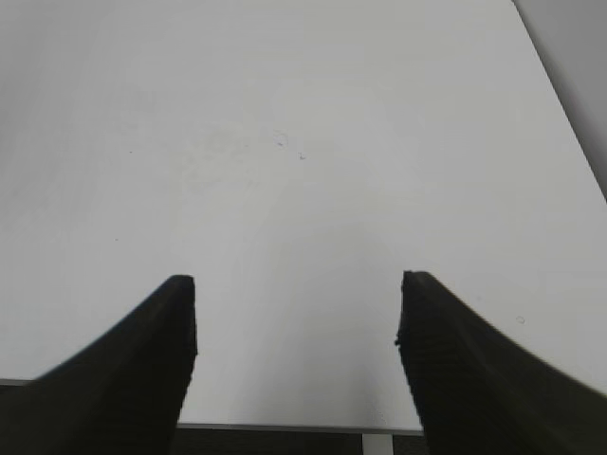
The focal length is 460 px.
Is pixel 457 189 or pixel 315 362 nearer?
pixel 315 362

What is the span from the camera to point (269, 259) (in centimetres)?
39.2

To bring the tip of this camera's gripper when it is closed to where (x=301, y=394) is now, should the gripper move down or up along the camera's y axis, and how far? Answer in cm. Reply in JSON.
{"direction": "down", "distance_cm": 10.4}

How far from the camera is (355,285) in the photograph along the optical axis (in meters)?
0.38

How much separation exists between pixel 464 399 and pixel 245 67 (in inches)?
20.09

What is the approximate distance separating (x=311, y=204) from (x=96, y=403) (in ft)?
1.20

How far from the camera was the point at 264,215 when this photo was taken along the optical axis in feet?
1.37

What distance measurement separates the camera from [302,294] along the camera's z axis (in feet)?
1.23

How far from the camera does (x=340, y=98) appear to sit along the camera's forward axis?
0.52 m

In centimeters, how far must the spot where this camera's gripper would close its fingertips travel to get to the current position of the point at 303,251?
27.8

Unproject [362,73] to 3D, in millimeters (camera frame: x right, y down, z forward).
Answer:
(68, -162, 552)

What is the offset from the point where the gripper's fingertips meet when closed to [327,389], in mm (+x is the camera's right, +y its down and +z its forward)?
(17, 102, 211)

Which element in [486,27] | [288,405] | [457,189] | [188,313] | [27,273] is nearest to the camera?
[188,313]

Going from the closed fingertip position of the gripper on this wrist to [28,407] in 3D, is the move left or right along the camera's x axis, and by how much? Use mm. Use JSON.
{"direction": "left", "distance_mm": 38}

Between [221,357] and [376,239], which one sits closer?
[221,357]

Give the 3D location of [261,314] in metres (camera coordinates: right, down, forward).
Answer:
(-0.034, 0.081, 0.362)

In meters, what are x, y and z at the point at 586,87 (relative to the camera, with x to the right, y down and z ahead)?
(0.324, -0.142, 0.542)

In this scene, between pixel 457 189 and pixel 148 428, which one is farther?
pixel 457 189

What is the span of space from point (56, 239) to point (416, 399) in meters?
0.36

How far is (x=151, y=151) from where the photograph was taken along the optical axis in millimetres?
454

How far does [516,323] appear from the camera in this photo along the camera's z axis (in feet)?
1.22

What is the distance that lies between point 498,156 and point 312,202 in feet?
0.68

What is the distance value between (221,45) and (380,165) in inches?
9.97

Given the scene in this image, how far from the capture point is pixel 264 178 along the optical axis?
445 mm

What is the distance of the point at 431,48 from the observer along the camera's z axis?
59.1cm

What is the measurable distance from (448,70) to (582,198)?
0.21 metres

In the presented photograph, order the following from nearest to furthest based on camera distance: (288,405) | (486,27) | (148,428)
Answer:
(148,428) < (288,405) < (486,27)
